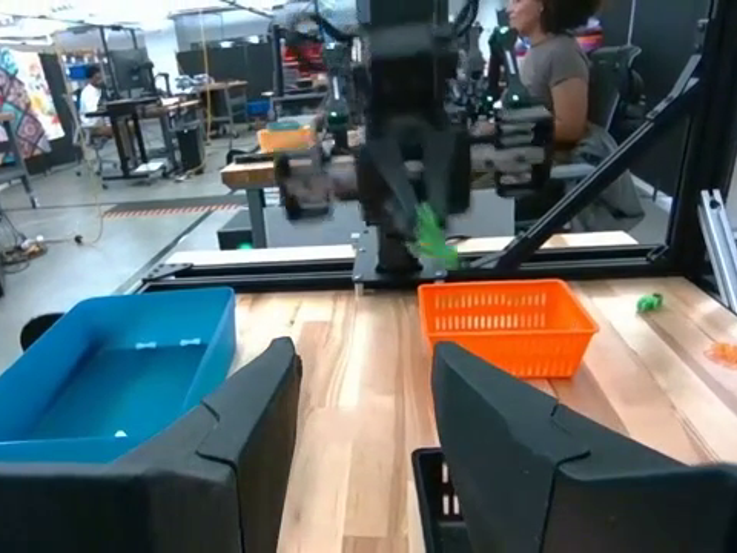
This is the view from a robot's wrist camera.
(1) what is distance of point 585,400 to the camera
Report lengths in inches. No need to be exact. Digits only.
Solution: 18
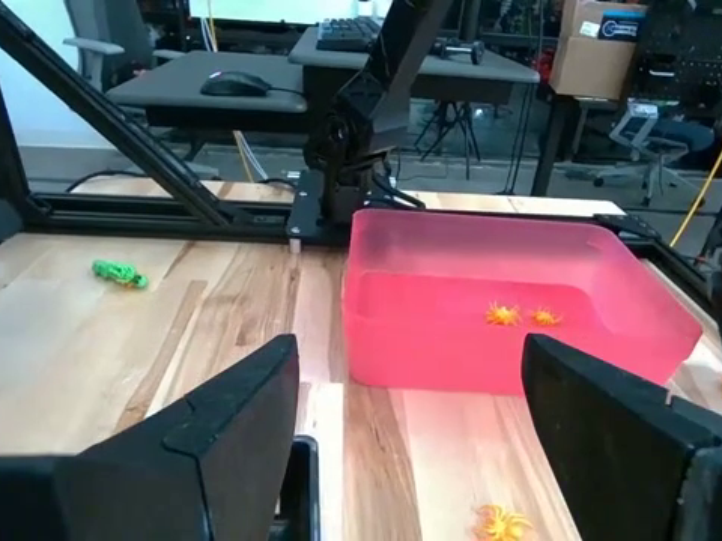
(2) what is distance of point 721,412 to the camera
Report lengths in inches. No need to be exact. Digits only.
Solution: 14
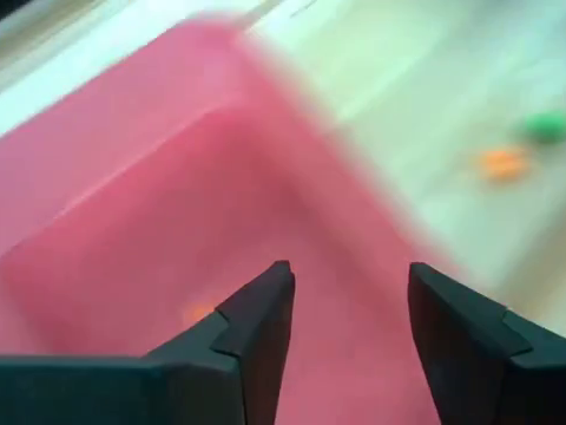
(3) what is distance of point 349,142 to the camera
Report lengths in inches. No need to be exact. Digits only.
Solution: 9
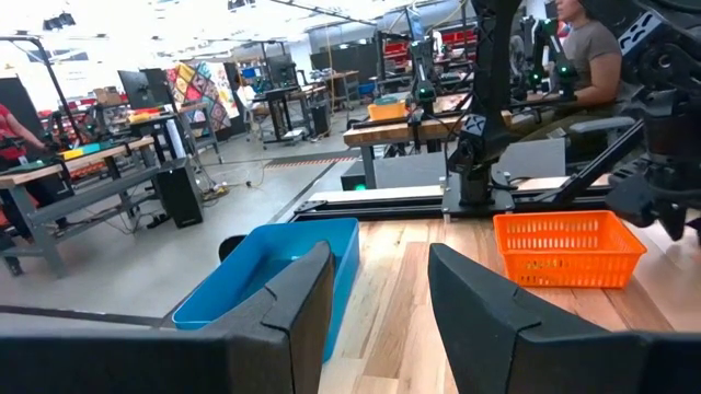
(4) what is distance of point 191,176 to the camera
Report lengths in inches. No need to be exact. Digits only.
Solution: 137
